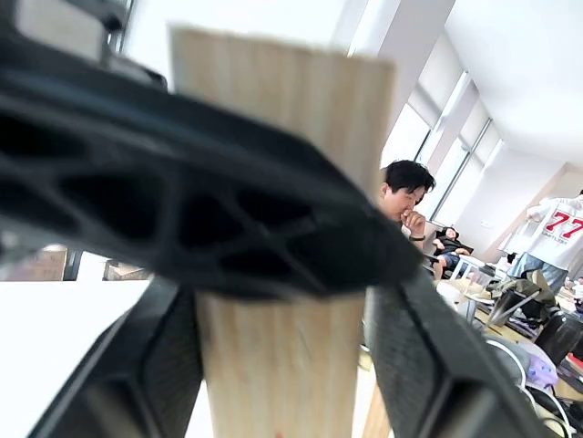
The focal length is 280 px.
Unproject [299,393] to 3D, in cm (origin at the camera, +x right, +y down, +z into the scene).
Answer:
(0.2, 4.8, 8.4)

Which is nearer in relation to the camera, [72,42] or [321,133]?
[321,133]

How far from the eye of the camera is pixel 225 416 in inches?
3.43

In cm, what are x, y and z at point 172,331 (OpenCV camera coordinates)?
(-2.6, 2.1, 6.2)

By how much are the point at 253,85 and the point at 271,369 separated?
7.4cm

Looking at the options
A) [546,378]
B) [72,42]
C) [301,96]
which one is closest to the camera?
[301,96]

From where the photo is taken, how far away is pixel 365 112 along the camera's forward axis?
0.063 metres

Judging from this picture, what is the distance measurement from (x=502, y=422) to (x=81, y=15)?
15.5cm

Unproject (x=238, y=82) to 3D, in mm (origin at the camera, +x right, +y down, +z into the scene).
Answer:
(-12, -34, 62)

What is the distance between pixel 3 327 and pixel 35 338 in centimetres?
4.0

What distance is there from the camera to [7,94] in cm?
4.3

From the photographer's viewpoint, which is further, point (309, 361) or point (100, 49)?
point (100, 49)

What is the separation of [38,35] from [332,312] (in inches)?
4.33

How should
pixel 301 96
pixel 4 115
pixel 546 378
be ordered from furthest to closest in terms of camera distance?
1. pixel 546 378
2. pixel 301 96
3. pixel 4 115

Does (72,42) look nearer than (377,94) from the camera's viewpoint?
No

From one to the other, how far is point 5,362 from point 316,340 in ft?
1.321

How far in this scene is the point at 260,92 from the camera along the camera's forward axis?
6.3 cm

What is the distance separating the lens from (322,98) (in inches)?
2.54

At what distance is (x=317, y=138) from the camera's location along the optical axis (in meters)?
0.065

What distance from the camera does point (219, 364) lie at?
0.079m

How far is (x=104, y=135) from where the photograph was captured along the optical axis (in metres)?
0.047

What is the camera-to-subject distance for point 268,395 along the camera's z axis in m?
0.083
